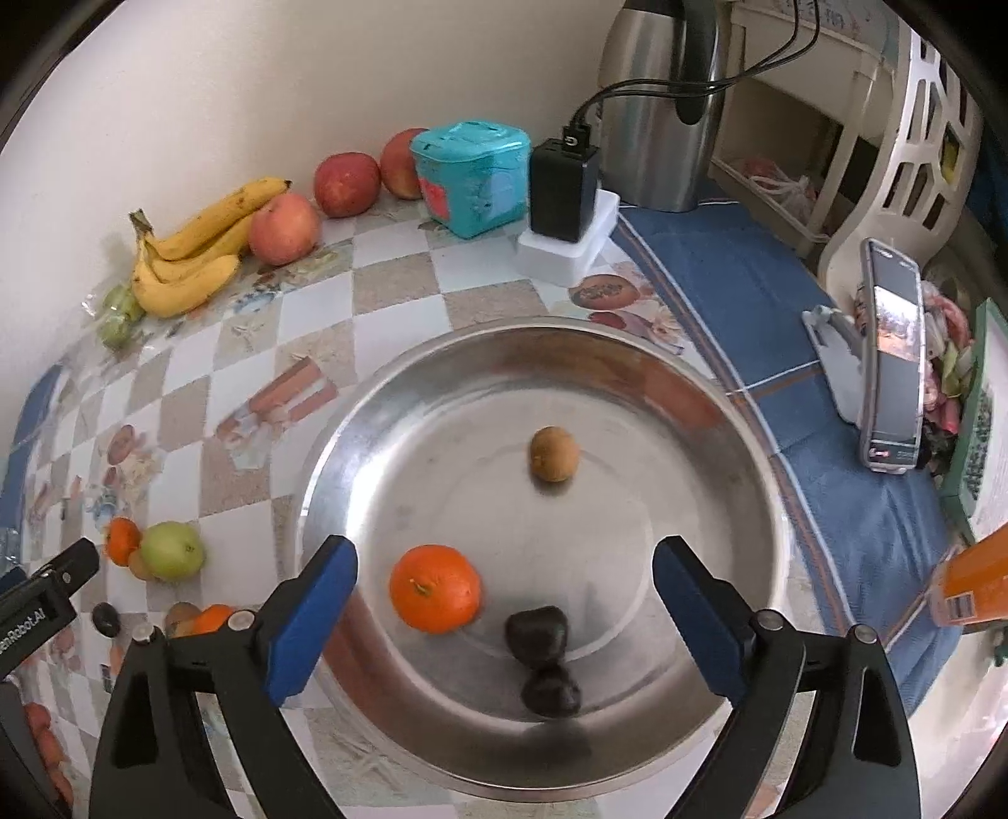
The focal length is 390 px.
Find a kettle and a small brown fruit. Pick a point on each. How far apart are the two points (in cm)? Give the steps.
Kettle: at (656, 146), depth ≈ 27.2 cm
Small brown fruit: at (554, 453), depth ≈ 18.3 cm
Gap across the image ≈ 30.9 cm
Depth gap = 27.2 − 18.3 = 8.9 cm
Total distance = √(gap across the image² + depth gap²) = √(30.9² + 8.9²) = 32.2 cm
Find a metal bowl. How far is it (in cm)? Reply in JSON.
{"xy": [421, 456], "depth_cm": 20.7}
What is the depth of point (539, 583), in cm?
17.6
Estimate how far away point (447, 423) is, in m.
0.213
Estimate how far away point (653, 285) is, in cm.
26.4
